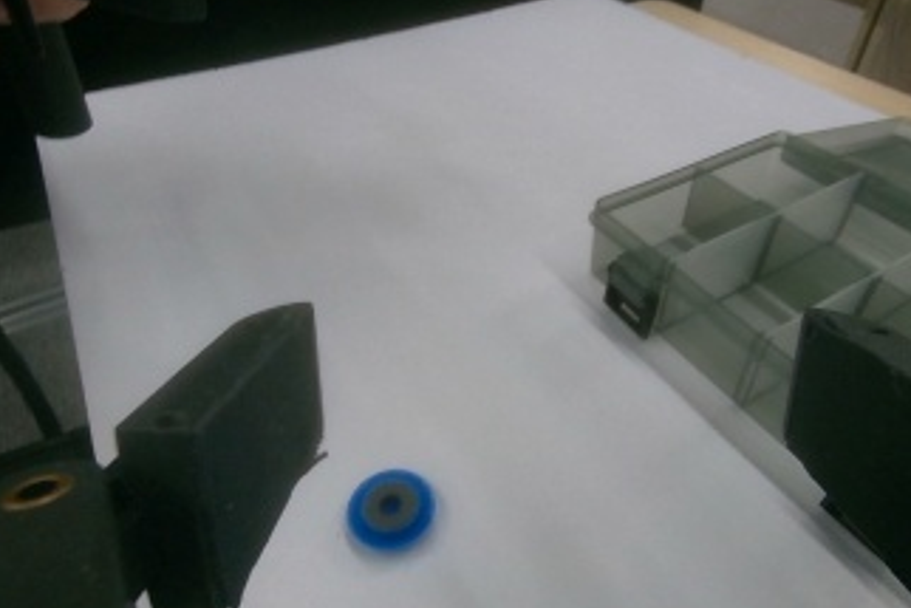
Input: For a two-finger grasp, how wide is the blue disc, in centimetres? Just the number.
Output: 2.8
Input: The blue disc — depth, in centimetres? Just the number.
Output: 20.6
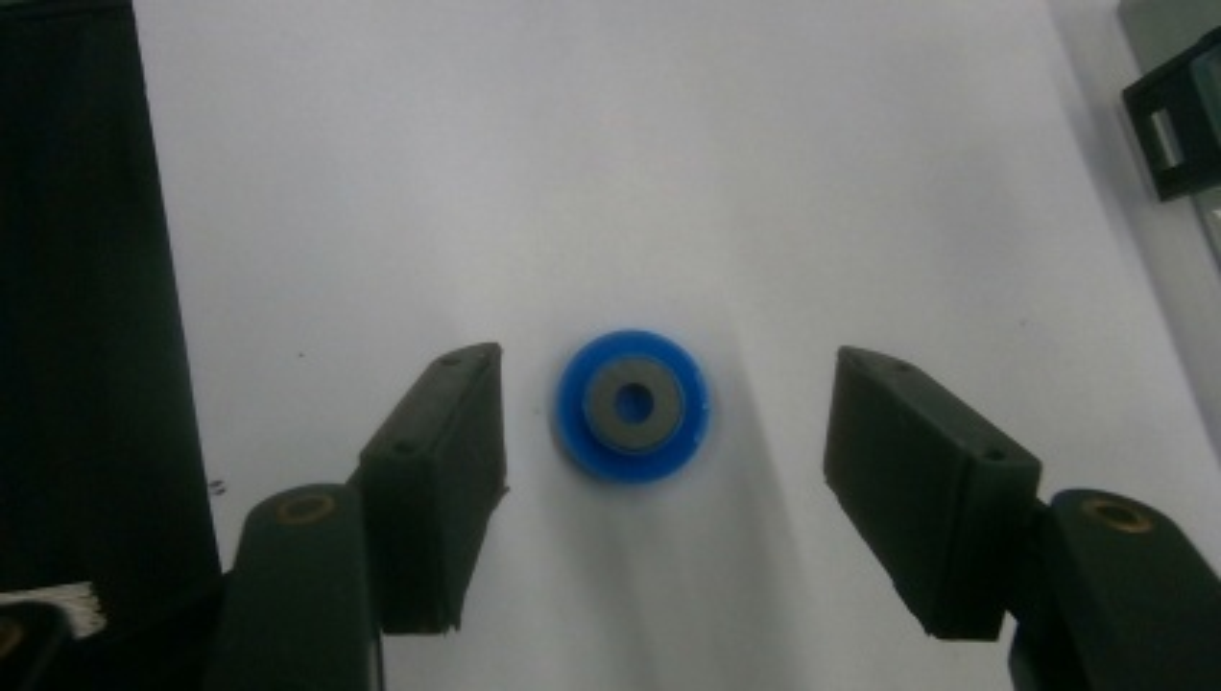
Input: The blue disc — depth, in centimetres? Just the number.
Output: 11.9
